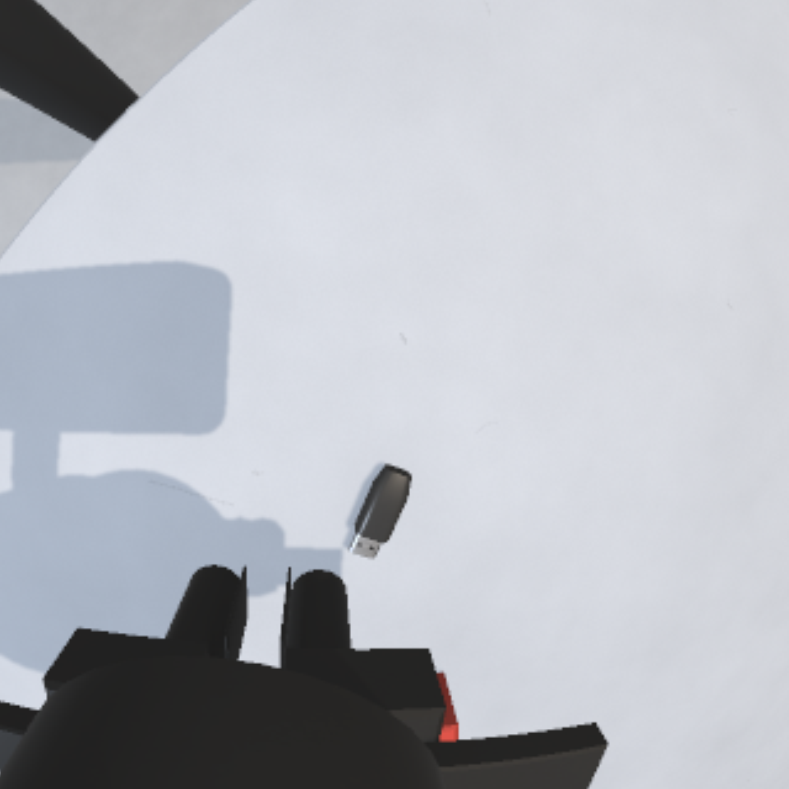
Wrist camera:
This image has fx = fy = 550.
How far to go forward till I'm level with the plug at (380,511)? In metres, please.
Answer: 0.033 m forward.
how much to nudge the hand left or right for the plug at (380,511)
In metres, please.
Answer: It's 0.028 m right.
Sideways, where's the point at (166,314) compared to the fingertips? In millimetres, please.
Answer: Roughly 31 mm left for the point at (166,314).
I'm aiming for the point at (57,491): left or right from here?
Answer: Left, judging by the image.
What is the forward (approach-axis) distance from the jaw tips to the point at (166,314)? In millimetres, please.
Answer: 41 mm or so.
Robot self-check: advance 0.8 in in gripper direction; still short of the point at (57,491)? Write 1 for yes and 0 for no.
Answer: 1
